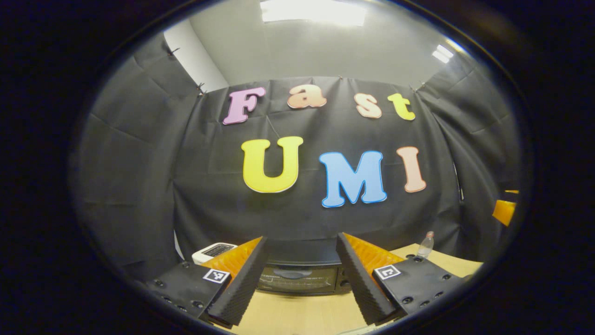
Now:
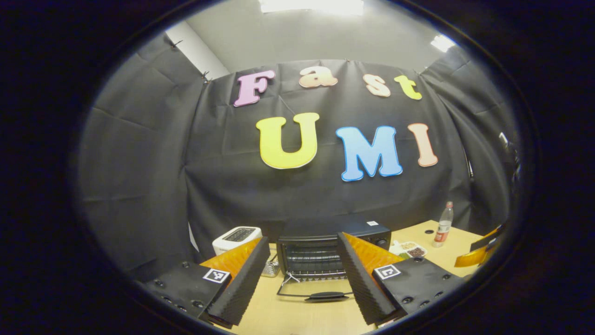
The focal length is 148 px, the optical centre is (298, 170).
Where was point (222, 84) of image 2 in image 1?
[215, 98]
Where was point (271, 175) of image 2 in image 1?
[253, 197]
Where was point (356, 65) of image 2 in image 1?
[349, 83]
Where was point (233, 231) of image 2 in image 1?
[213, 246]
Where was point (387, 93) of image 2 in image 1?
[378, 114]
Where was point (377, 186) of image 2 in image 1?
[359, 213]
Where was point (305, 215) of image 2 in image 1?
[283, 238]
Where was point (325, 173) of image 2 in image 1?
[306, 198]
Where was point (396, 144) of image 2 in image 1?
[382, 170]
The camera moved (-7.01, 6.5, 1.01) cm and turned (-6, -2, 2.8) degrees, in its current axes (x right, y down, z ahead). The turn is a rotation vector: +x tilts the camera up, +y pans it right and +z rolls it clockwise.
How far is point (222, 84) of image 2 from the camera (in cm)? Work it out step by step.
Same point in image 1: (215, 98)
Lens distortion: too large to triangulate
Depth by eye ≈ 90.5 cm
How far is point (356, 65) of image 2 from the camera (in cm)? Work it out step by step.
Same point in image 1: (349, 83)
Lens distortion: too large to triangulate
Depth by eye ≈ 82.3 cm
